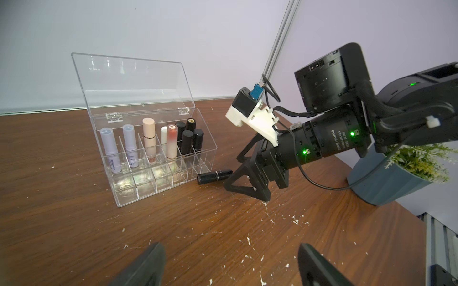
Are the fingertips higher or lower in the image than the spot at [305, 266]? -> higher
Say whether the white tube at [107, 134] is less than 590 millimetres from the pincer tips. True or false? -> true
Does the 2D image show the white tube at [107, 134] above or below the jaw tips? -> above
